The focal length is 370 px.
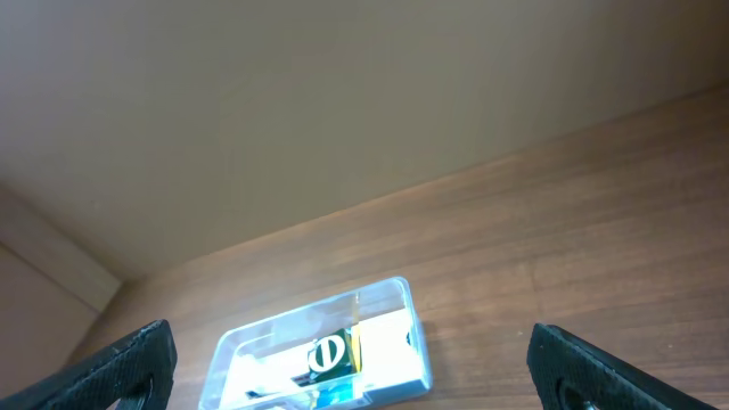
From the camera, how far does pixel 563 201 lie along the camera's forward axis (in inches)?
24.14

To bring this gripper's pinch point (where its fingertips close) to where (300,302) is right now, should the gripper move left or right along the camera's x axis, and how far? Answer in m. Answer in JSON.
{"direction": "left", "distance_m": 0.117}

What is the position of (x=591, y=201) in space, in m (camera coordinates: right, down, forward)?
(0.369, -0.004, 0.588)

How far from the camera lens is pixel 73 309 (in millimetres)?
994

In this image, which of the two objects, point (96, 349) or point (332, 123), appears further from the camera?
point (96, 349)

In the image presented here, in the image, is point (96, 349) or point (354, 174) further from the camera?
point (96, 349)

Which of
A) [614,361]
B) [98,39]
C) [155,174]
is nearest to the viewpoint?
[614,361]

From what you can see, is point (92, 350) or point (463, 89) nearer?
point (463, 89)

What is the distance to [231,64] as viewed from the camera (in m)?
0.687

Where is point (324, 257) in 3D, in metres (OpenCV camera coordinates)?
(-0.078, 0.114, 0.779)

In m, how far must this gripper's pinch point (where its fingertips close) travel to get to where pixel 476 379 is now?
0.435

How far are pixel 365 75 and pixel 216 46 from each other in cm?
27.4

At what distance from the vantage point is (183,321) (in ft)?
2.721

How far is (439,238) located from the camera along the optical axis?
26.61 inches

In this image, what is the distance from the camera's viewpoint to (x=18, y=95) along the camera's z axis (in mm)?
752

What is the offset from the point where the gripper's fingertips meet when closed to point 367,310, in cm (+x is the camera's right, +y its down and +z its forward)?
(0.9, 12.3, 45.1)

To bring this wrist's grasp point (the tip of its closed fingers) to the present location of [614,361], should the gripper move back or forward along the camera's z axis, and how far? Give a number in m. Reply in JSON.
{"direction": "back", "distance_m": 0.024}

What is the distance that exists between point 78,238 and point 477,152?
1.072 meters

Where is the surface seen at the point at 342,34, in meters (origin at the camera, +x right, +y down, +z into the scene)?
(-0.033, -0.294, 0.641)

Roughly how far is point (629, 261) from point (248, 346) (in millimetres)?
562

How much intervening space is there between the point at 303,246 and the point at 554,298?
525 mm

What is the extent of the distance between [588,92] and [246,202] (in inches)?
29.74

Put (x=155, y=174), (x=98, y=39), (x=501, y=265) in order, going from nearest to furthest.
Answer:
(x=501, y=265) < (x=98, y=39) < (x=155, y=174)

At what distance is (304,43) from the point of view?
0.655 m

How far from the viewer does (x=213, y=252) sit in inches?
39.66

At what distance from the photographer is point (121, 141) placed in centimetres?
80.6

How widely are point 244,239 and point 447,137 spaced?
577 mm
